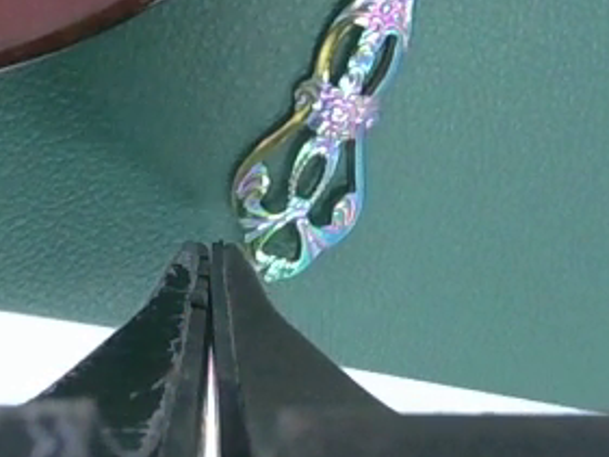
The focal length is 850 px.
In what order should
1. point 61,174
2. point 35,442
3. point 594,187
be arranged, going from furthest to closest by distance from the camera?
point 594,187
point 61,174
point 35,442

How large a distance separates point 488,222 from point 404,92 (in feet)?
0.116

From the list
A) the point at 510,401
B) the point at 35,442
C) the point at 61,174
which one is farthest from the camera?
the point at 510,401

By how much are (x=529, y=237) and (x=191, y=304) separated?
0.304 ft

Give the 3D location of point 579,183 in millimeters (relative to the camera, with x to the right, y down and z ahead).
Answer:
(56, -10, 178)

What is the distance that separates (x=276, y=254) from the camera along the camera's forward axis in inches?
6.50

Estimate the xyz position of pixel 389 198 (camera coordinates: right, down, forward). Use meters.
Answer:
(0.016, -0.006, 0.168)

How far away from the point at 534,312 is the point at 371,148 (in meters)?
0.057

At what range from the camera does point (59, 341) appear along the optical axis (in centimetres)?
16.5

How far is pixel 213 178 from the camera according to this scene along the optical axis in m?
0.156

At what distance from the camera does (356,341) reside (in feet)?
0.599

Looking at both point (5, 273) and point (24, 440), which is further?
point (5, 273)

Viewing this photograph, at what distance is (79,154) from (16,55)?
0.035 metres

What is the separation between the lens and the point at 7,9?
0.379 ft

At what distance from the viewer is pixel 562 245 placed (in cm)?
18.4

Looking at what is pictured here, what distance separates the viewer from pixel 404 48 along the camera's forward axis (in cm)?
15.4

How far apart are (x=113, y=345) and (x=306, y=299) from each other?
81 mm

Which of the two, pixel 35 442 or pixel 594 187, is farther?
pixel 594 187

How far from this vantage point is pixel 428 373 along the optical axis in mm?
191

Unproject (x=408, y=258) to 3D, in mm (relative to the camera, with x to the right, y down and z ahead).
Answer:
(21, 6, 176)

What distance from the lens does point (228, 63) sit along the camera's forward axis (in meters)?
0.147

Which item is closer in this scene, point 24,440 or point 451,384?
point 24,440

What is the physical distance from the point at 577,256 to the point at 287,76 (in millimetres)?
77
